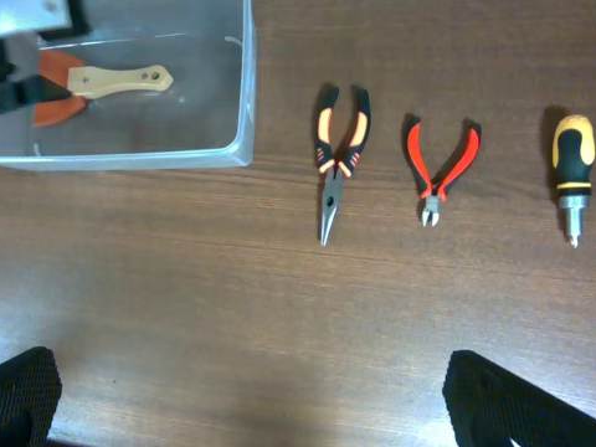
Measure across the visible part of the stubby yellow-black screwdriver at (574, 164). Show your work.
Real span ≈ 12.1 cm
Opposite edges: (574, 116), (574, 246)
Apparent span = 246 - 116 = 130 px
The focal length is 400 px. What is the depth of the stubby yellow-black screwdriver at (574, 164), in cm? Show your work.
Distance = focal length · real span / apparent span = 400 · 12.1 / 130 = 37.2 cm
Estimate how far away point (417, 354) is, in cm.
39.6
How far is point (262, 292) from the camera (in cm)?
43.3
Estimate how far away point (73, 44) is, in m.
0.510
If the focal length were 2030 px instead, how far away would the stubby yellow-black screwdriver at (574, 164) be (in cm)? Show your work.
Distance = focal length · real span / apparent span = 2030 · 12.1 / 130 = 188.9 cm
